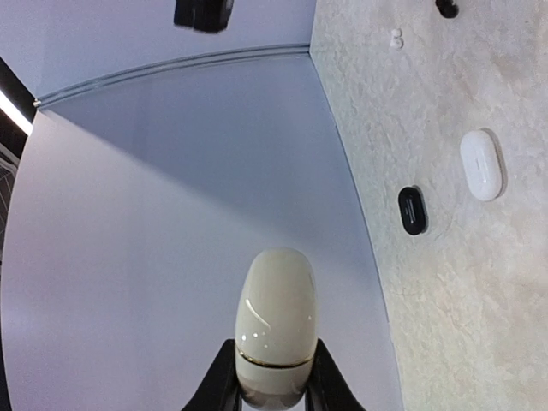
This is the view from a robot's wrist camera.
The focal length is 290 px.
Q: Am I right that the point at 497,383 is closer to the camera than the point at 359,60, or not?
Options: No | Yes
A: Yes
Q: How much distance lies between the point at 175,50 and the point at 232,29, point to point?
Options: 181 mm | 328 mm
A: 181 mm
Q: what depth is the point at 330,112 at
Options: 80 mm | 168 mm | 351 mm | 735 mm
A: 735 mm
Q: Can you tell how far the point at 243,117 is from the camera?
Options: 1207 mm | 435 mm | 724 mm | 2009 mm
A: 724 mm
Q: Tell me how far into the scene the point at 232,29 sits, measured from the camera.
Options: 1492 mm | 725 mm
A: 725 mm
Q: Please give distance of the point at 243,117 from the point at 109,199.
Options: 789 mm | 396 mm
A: 396 mm
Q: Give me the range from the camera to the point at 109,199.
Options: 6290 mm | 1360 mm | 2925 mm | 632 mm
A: 632 mm
